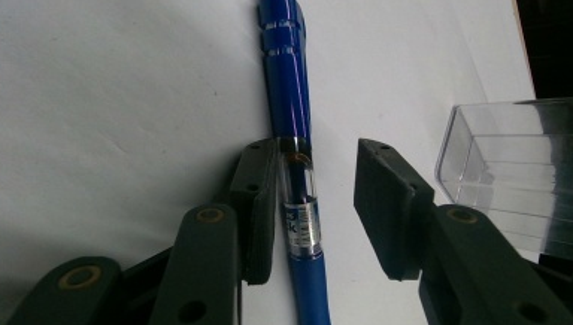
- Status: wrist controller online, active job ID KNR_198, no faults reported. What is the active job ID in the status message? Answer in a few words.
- KNR_198
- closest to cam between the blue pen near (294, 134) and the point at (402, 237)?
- the point at (402, 237)
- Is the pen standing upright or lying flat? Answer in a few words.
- lying flat
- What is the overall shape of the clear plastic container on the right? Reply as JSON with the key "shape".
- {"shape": "rectangular"}
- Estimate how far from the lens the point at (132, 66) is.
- approx. 3.2 inches
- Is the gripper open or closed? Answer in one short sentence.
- The gripper is open.
